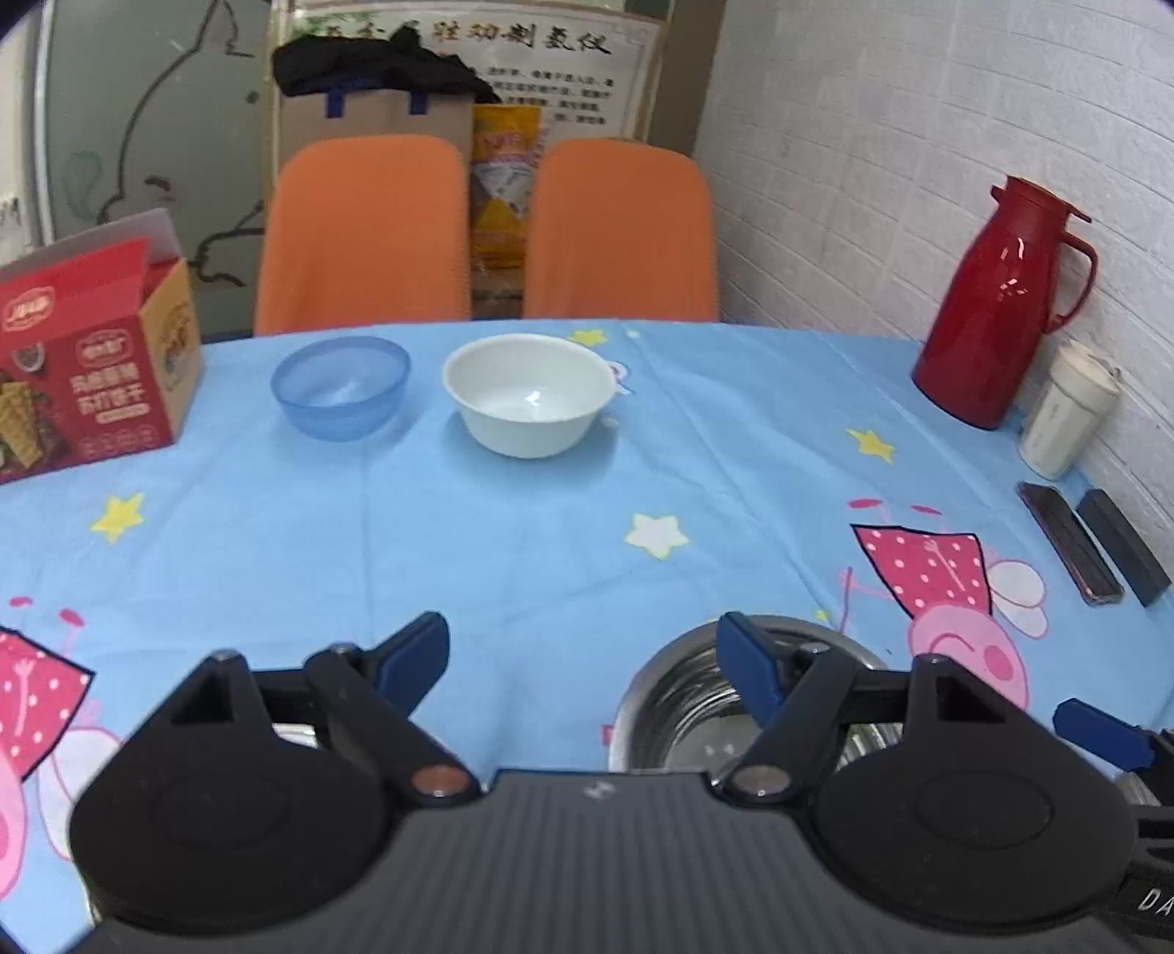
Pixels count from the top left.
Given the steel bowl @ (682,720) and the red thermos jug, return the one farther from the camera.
the red thermos jug
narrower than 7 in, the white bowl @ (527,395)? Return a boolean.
true
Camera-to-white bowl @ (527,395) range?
around 15.9 in
